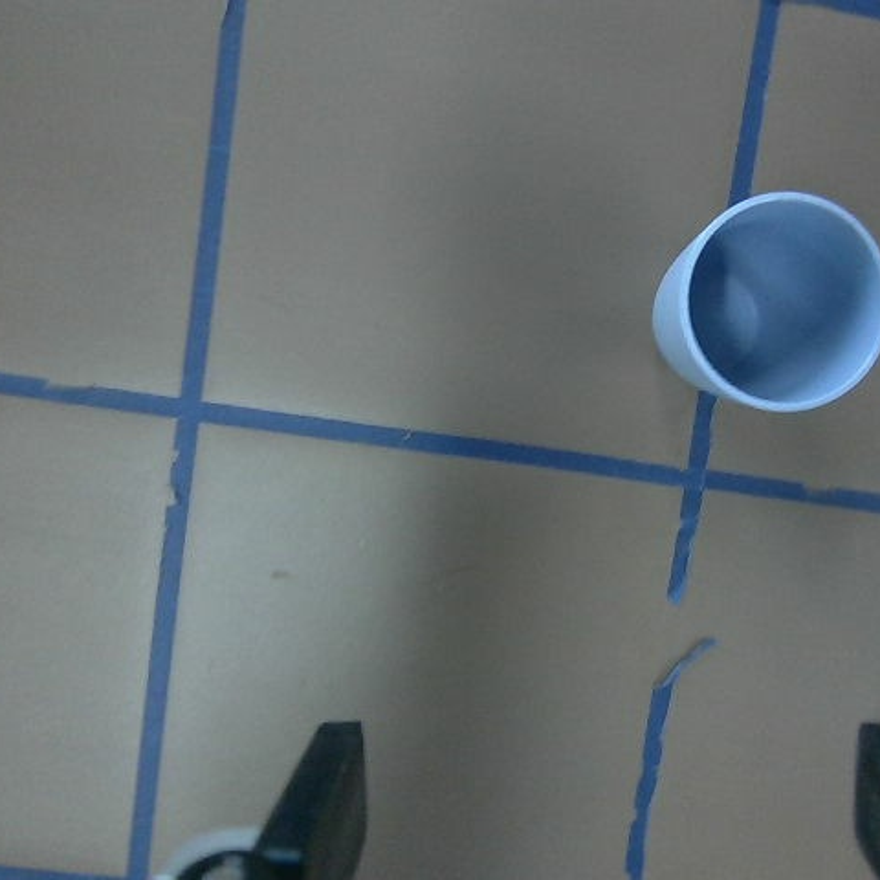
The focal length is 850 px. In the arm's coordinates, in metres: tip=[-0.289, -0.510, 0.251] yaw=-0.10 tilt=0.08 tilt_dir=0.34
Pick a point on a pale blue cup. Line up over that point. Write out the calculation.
Pale blue cup: at (772, 316)
Spot straight below the gripper: (525, 523)
Error right in the image: about 0.122 m
Error up in the image: about 0.101 m
Image right, in the arm's axes = (cos(yaw), sin(yaw)) = (cos(-0.10), sin(-0.10)) = (0.995, -0.100)
Image up, in the arm's axes = (-sin(yaw), cos(yaw)) = (0.100, 0.995)
Move = error right * image right + error up * image up = 0.122 * (0.995, -0.100) + 0.101 * (0.100, 0.995) = (0.131, 0.088) m
Target = tip + move = (-0.289, -0.510) + (0.131, 0.088) = (-0.158, -0.422) m
Length of the move = sqrt(0.131^2 + 0.088^2) = 0.158 m
Lined up before the move (within 0.02 m)? 0.158 >= 0.02, so no
